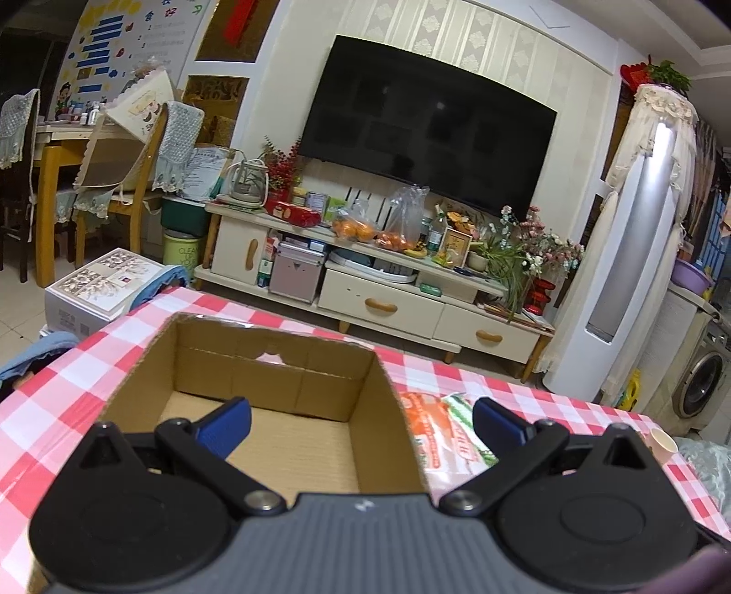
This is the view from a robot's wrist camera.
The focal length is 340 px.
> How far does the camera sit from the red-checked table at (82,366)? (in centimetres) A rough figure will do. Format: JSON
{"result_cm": 29}
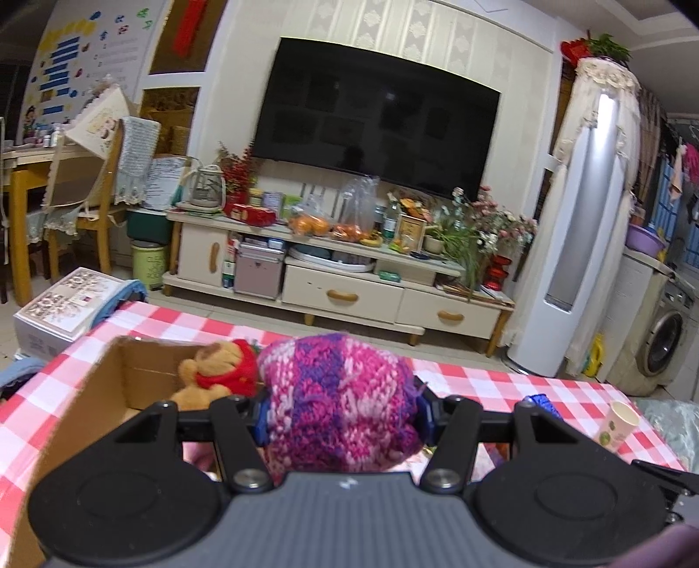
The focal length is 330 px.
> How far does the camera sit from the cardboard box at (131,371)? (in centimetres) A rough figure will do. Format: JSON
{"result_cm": 28}
